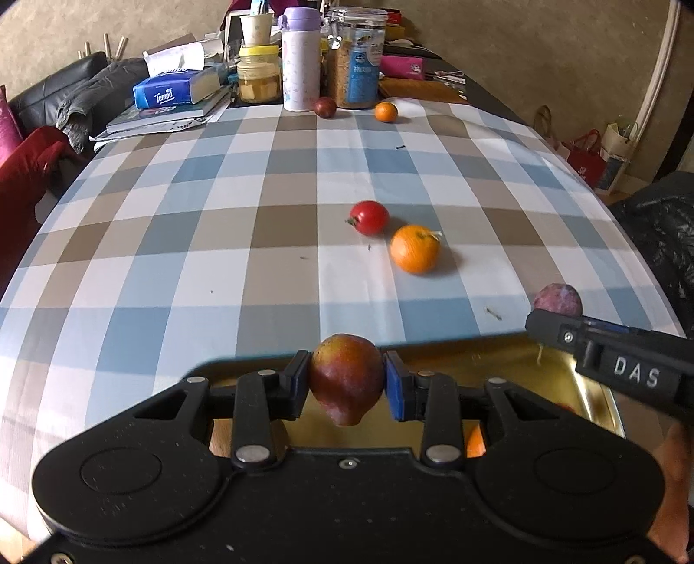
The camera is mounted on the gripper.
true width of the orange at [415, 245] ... 4.0 centimetres
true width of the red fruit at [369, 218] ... 3.4 centimetres
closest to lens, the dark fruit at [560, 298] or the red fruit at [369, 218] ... the dark fruit
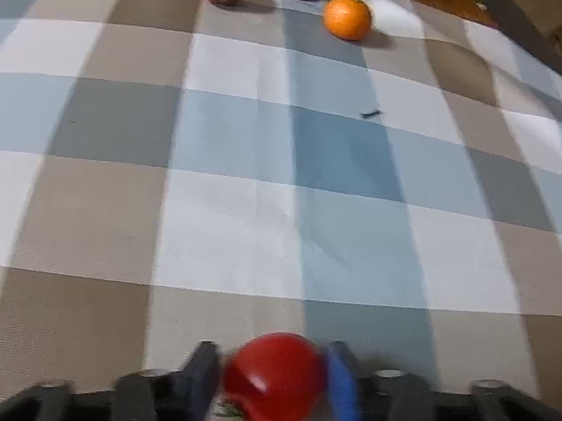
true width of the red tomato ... 3.3 centimetres
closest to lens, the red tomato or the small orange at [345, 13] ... the red tomato
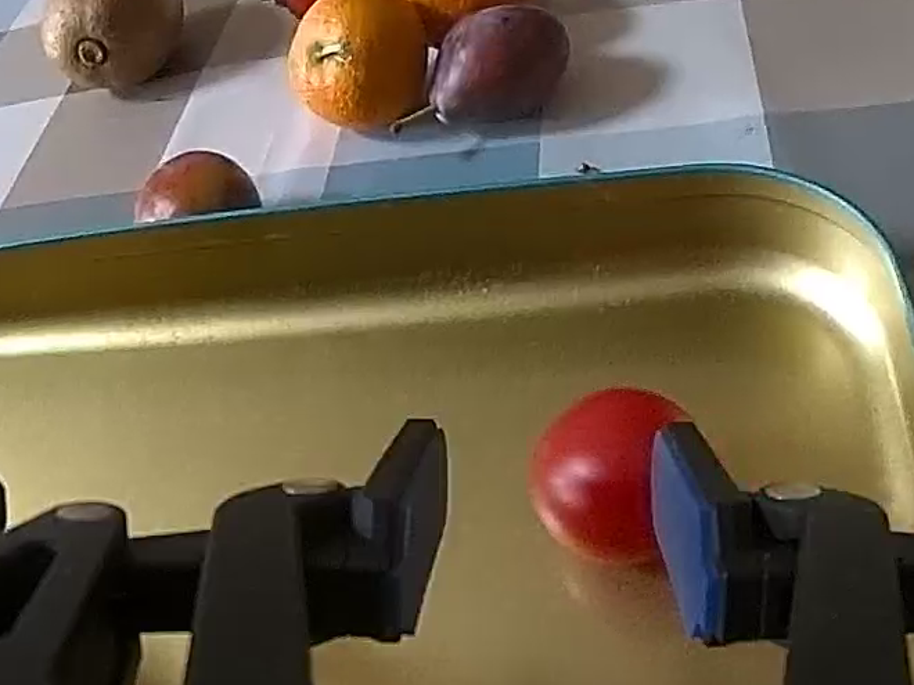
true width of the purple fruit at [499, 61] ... 3.8 centimetres
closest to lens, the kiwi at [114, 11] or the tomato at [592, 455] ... the tomato
